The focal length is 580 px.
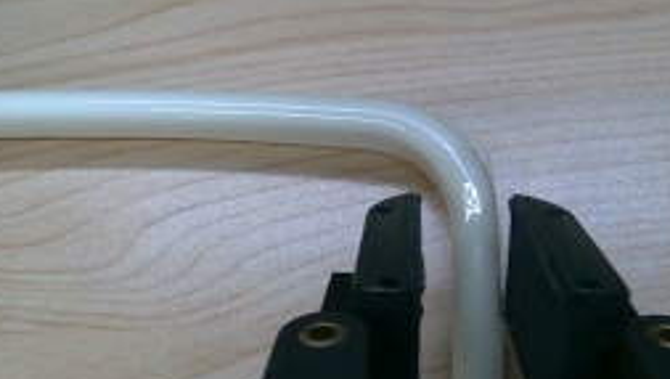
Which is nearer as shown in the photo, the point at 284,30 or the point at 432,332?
the point at 432,332

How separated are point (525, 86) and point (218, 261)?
0.084 metres

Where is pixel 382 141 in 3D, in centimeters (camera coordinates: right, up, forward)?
(1.0, 0.9, 11.5)

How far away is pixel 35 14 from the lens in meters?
0.180

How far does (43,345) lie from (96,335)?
12 mm

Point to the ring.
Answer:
[184,115]

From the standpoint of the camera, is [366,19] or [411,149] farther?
[366,19]

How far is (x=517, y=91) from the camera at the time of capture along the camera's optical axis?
0.137 m

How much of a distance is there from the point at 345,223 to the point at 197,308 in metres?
0.038

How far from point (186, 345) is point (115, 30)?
9.3cm

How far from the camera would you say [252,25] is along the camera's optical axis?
0.162m

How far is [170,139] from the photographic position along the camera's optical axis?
150 millimetres

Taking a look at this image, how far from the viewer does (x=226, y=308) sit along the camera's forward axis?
0.132 m

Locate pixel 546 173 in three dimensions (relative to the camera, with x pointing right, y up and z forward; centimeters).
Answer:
(4.9, 0.4, 12.8)

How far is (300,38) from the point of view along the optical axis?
157 mm

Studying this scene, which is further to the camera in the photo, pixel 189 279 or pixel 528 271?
pixel 189 279

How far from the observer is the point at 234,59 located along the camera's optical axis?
159 mm

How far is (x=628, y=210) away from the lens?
0.120 meters
